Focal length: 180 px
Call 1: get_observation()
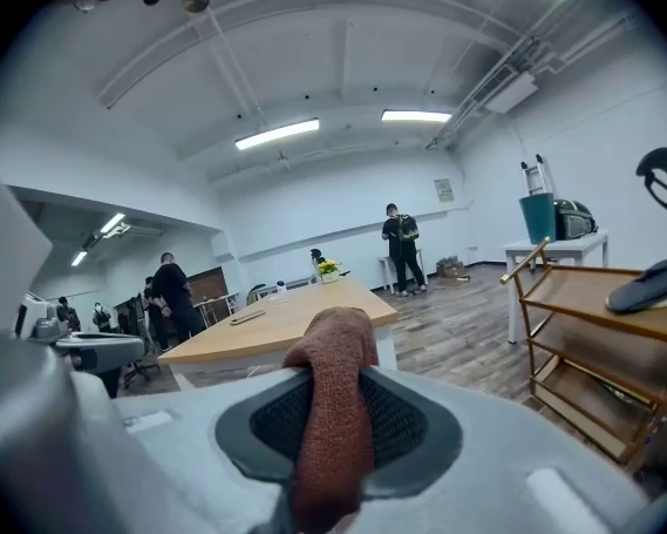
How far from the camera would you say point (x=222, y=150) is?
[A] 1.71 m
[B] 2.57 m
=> B
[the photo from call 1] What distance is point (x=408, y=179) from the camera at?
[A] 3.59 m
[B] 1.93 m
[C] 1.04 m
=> A
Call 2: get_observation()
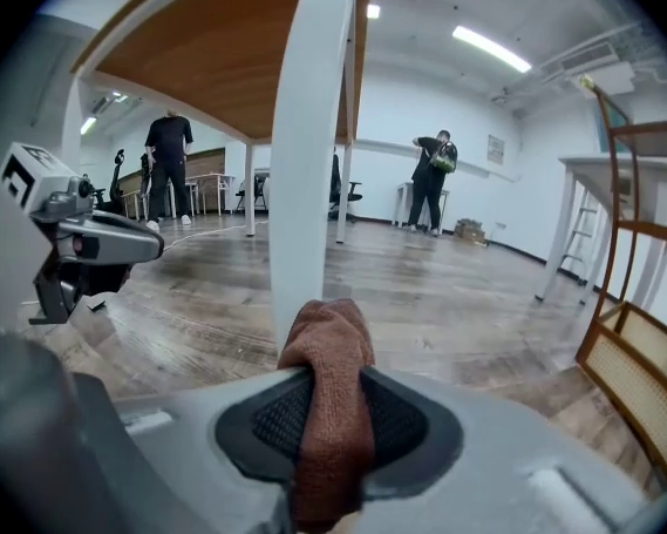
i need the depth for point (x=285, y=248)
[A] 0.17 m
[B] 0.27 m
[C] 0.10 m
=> A
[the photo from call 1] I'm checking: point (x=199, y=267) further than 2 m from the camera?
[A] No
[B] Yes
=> B
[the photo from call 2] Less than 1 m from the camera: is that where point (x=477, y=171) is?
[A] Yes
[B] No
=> B
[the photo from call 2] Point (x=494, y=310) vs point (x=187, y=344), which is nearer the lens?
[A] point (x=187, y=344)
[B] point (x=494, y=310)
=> A
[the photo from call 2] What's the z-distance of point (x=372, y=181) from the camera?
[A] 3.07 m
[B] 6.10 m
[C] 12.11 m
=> A
